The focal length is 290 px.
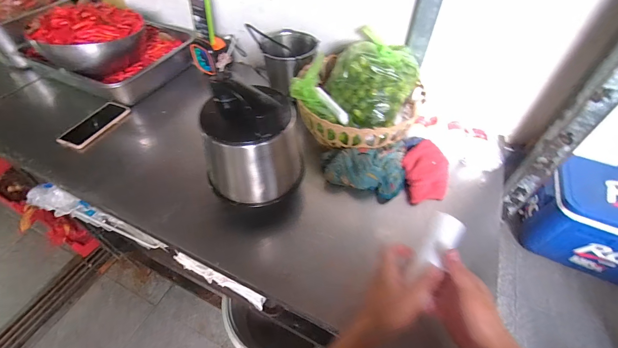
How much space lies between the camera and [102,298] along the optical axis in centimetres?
138.4

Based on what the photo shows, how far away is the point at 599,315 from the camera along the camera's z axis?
145.8cm

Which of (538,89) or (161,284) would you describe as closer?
(538,89)

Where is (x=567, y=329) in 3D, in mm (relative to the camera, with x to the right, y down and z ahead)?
(1169, 702, 1294)

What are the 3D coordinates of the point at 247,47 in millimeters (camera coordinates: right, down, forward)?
(-196, -405, 920)

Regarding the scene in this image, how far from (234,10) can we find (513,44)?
766 mm

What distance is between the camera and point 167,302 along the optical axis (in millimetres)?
1380

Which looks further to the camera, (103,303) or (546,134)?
(103,303)

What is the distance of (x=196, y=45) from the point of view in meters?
0.850

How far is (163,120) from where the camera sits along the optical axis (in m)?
0.909

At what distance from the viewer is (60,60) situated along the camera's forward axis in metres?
0.752

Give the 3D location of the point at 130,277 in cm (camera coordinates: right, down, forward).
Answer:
(-90.0, 52.2, 144.2)

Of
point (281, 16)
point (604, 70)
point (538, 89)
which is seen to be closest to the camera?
point (604, 70)

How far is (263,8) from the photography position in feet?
2.694

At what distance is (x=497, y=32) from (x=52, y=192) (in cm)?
128.9

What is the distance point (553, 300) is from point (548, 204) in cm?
46.0

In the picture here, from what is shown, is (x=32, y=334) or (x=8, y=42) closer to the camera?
(x=8, y=42)

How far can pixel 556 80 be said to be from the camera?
2.016 feet

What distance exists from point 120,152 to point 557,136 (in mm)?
1064

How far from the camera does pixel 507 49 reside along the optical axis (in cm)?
68.1

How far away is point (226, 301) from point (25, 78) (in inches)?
40.29

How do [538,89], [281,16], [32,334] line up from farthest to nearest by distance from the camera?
[32,334] → [281,16] → [538,89]

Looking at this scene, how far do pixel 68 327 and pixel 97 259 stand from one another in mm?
318
